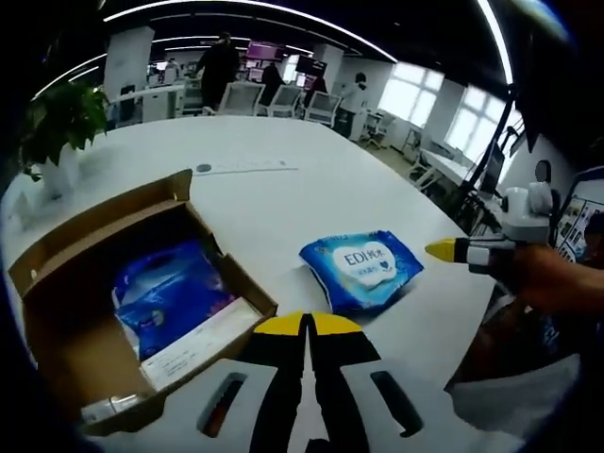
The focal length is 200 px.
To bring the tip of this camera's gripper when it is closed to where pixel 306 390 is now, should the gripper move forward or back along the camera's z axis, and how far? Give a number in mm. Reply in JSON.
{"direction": "forward", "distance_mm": 29}

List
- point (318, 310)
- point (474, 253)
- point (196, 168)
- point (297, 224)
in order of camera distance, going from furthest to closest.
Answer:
point (196, 168)
point (297, 224)
point (318, 310)
point (474, 253)

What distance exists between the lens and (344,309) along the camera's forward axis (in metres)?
0.208

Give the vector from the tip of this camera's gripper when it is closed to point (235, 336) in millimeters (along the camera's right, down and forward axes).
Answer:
(-54, 35, 4)

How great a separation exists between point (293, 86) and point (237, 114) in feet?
3.008

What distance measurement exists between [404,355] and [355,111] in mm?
3923

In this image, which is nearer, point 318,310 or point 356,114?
point 318,310

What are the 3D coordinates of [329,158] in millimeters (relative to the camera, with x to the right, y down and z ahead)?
(69, -225, 644)

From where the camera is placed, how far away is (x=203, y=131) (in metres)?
0.596

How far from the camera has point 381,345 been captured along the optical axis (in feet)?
0.684

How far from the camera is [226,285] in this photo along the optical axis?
0.590 feet

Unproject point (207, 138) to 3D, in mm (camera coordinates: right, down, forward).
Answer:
(-337, -286, 553)

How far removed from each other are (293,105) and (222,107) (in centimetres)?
123.9

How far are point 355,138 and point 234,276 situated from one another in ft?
13.762

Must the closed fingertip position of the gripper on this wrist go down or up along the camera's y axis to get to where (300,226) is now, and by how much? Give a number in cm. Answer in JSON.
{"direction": "up", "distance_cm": 4.9}

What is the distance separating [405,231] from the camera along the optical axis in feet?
1.379

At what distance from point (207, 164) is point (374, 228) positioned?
0.412 m

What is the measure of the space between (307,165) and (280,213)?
0.241 m

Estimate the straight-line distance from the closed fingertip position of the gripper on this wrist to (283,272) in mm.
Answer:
146

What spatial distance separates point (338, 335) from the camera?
7.7 cm

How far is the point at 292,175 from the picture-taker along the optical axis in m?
0.481

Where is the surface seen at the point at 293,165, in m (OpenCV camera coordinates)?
(-0.041, -0.161, 0.526)

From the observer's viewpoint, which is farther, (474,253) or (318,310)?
(318,310)

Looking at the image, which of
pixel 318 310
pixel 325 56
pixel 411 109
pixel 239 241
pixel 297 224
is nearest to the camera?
pixel 318 310

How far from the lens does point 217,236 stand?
0.917 feet

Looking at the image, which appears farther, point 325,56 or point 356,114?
point 325,56

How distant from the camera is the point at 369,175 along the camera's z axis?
2.029 feet
